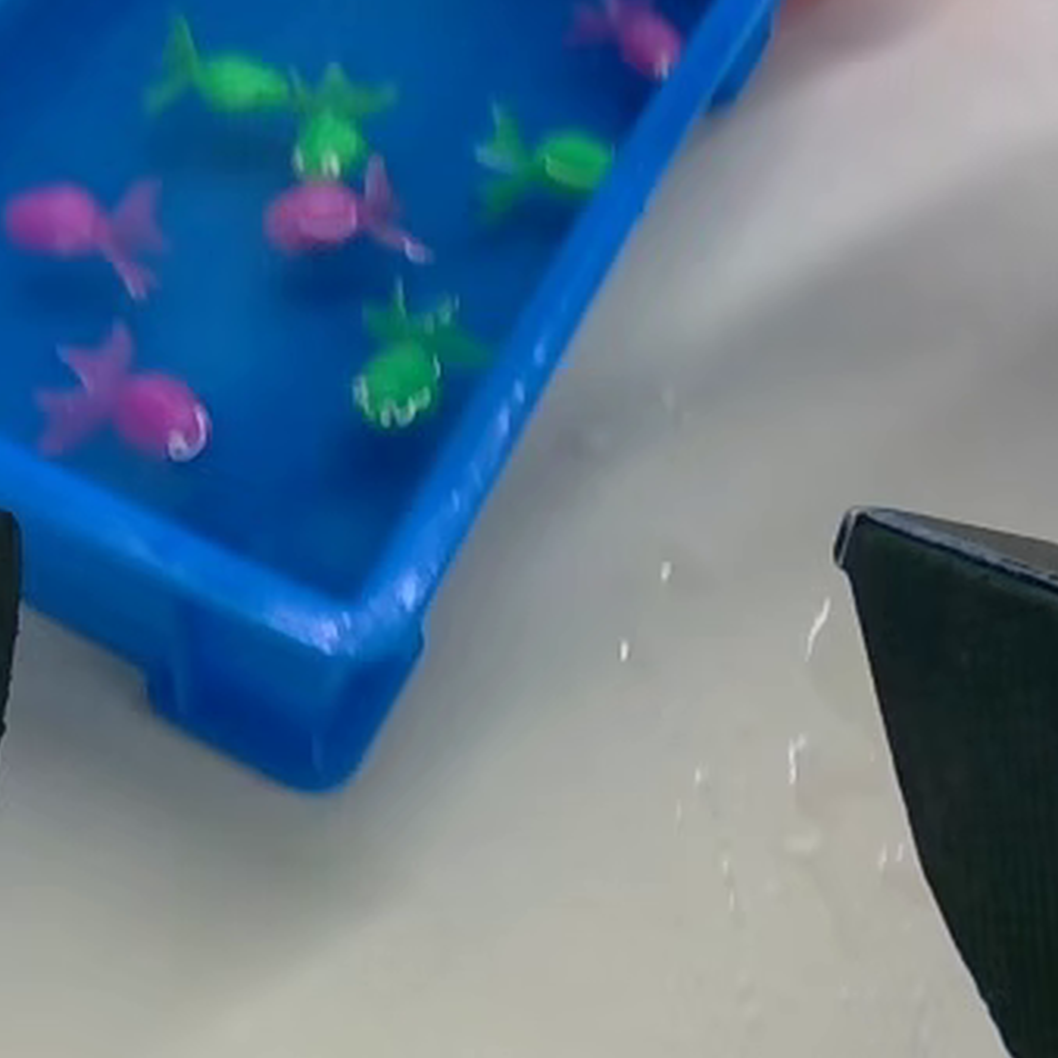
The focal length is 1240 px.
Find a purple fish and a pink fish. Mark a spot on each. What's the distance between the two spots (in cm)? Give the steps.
Purple fish: at (157, 416), depth ≈ 27.1 cm
Pink fish: at (54, 220), depth ≈ 29.3 cm
Gap in the image plane ≈ 5.8 cm
Depth gap = 29.3 − 27.1 = 2.2 cm
Straight-line distance = √(gap in the image plane² + depth gap²) = √(5.8² + 2.2²) = 6.2 cm
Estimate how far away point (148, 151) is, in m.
0.311
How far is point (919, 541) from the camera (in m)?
0.089
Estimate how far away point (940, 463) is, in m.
0.303
